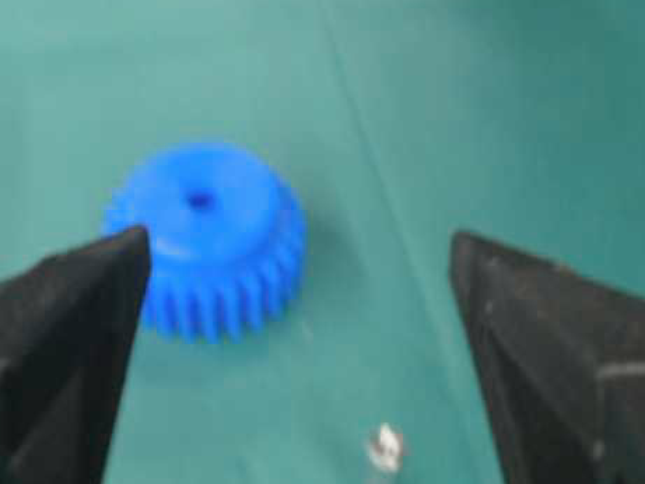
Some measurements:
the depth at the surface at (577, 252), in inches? It's about 15.5 inches away.
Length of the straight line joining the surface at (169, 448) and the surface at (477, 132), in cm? Looks like 21.4 centimeters.
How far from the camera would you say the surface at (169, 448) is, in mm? Around 332 millimeters.
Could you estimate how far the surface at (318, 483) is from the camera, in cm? Roughly 32.6 centimeters.
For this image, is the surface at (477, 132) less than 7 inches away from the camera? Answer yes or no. no
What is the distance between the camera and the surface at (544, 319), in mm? The depth is 117 millimeters.
